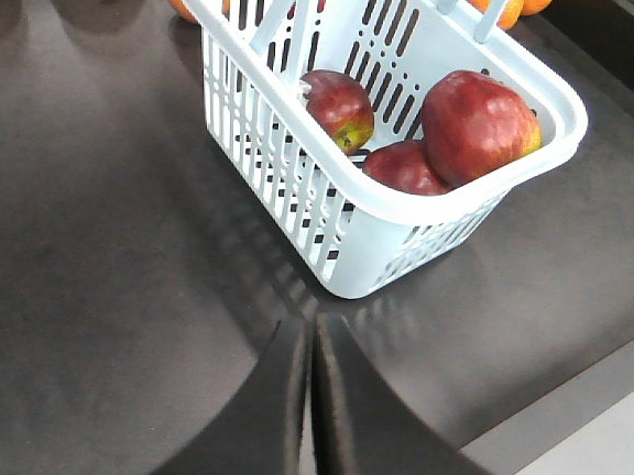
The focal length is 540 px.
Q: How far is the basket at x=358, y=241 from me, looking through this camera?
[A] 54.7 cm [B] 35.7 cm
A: B
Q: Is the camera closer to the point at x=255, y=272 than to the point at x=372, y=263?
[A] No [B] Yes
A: A
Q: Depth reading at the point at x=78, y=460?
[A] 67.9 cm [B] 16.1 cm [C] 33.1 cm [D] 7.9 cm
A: C
